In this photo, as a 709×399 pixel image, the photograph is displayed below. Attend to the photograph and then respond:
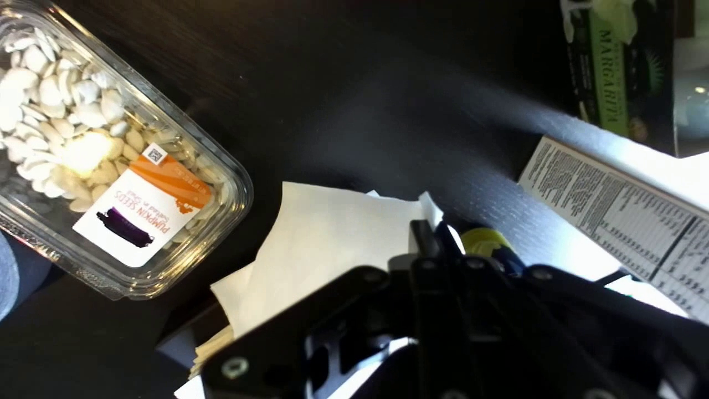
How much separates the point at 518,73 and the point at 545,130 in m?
0.056

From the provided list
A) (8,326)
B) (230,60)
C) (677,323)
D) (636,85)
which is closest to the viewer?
(677,323)

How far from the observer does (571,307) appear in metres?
0.110

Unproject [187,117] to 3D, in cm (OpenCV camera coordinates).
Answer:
(-11.3, -5.7, 27.1)

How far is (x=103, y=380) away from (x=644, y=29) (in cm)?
54.8

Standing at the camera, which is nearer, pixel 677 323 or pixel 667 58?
pixel 677 323

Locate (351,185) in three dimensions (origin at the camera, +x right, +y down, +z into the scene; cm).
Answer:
(-0.5, -1.4, 35.6)

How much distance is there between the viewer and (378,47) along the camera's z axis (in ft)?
1.022

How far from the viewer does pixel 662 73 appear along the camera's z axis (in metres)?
0.229

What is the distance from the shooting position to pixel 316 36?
30.6cm

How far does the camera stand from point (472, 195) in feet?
1.204

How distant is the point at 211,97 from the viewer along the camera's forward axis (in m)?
0.318

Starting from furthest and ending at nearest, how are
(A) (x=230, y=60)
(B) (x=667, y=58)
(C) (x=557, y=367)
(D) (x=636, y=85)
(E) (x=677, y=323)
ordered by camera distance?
(A) (x=230, y=60), (D) (x=636, y=85), (B) (x=667, y=58), (E) (x=677, y=323), (C) (x=557, y=367)

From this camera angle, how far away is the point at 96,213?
0.277 m

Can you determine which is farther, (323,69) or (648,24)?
(323,69)

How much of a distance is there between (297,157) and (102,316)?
249mm

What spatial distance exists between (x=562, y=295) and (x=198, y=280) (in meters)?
0.345

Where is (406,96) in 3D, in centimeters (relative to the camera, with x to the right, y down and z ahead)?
(4.0, -8.5, 32.8)

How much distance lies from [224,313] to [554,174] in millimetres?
301

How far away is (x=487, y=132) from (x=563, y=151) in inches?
2.38

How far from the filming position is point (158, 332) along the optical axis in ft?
1.327

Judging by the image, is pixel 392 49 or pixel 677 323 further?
pixel 392 49

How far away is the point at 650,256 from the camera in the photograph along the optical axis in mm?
221
